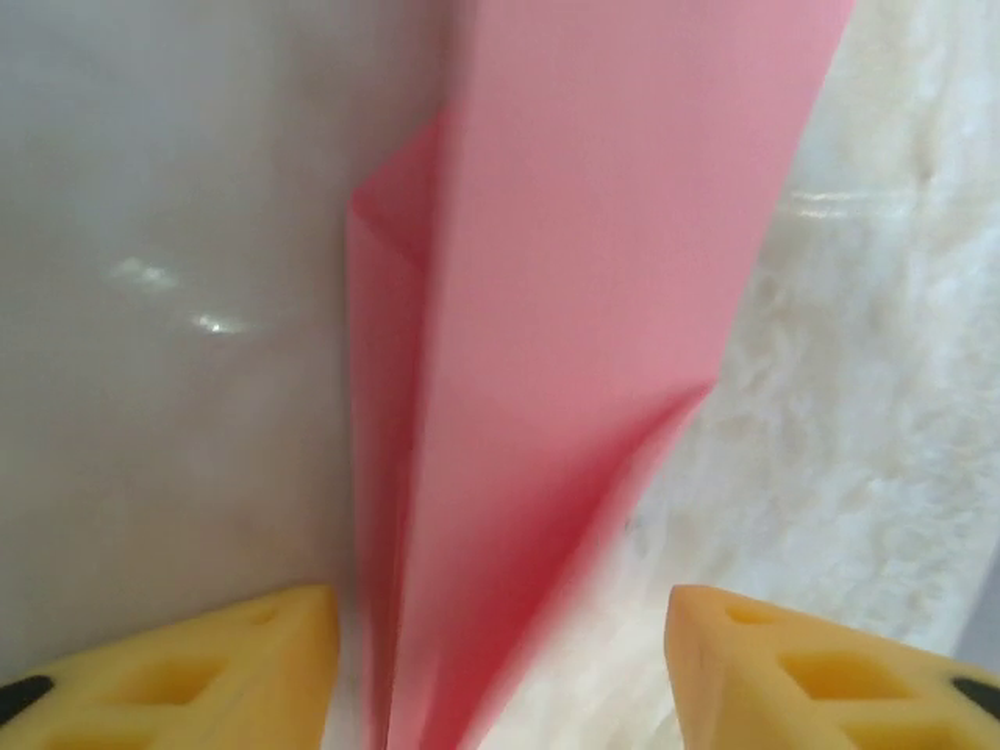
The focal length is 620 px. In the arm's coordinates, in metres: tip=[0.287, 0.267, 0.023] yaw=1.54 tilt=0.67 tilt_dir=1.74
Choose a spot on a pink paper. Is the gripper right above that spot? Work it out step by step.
Pink paper: at (553, 250)
Where the gripper would land: (440, 560)
Offset right in the image ≈ 0.024 m
Offset up in the image ≈ 0.051 m
Image right, in the arm's axes = (cos(yaw), sin(yaw)) = (cos(1.54), sin(1.54)) = (0.031, 1.000)
Image up, in the arm's axes = (-sin(yaw), cos(yaw)) = (-1.000, 0.031)
Move = offset right × image right + offset up × image up = 0.024 × (0.031, 1.000) + 0.051 × (-1.000, 0.031) = (-0.050, 0.026) m
Target = tip + move = (0.287, 0.267) + (-0.050, 0.026) = (0.237, 0.293) m
Distance to move = √((-0.050)² + 0.026²) = 0.056 m
Lined up (within 0.02 m)? 0.056 ≥ 0.02, so no
